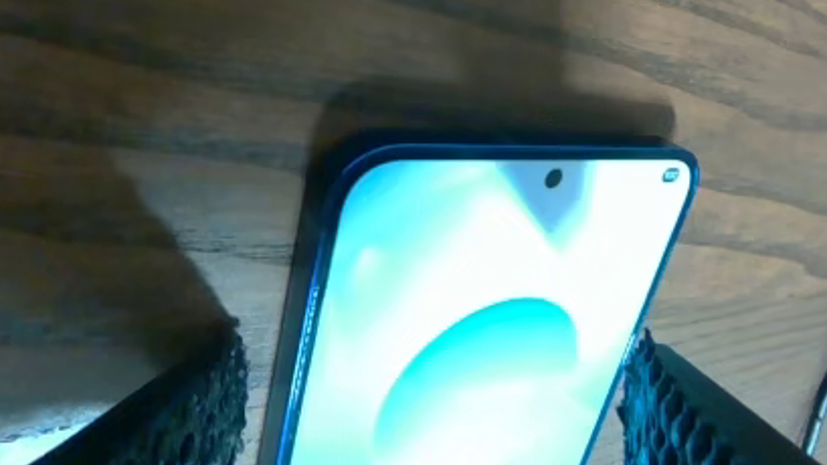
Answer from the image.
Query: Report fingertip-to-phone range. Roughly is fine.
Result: 21 mm
